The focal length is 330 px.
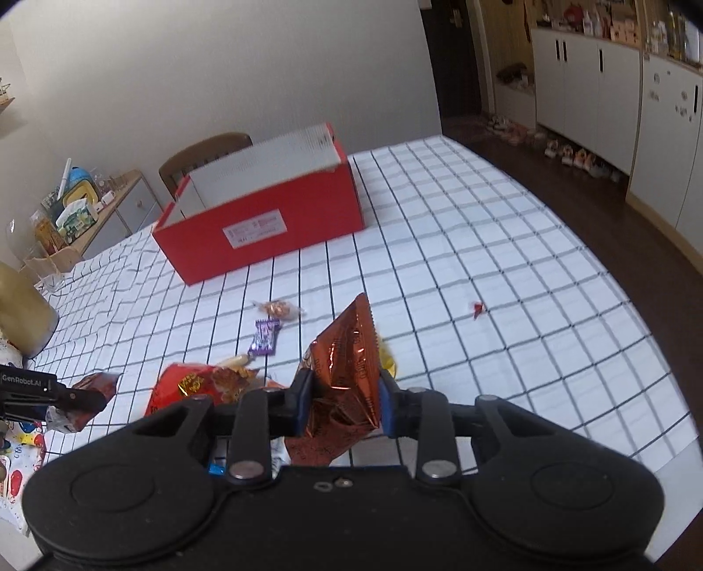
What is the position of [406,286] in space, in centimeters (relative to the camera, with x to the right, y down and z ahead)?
(6.6, -1.4, 34.8)

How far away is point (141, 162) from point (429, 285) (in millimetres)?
1319

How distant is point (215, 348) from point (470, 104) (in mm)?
3204

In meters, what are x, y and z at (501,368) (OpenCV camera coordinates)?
(0.134, 0.059, 0.254)

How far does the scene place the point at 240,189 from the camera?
56.4cm

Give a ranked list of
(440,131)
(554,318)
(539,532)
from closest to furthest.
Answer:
(539,532), (554,318), (440,131)

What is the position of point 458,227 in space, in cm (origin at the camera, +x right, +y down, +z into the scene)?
(14.6, -9.3, 39.6)

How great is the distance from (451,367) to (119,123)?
1426 millimetres

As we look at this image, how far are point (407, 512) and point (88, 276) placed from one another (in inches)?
33.72

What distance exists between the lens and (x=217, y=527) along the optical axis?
0.132 feet

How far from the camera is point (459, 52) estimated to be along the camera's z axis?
2175 mm

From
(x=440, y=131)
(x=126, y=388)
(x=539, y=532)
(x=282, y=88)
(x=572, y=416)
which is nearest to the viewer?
(x=539, y=532)

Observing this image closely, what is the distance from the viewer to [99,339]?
42.7 cm

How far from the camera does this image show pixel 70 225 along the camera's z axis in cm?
77.9

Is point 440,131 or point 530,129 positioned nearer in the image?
point 440,131

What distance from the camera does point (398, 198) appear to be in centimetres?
47.7

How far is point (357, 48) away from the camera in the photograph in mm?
957

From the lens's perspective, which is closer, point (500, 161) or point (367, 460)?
point (367, 460)

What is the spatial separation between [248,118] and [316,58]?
349 millimetres

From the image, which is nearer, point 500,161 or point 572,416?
point 572,416

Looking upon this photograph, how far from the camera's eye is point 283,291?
0.39m

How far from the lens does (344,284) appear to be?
374 millimetres

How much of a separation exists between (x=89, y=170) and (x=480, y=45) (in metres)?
3.04
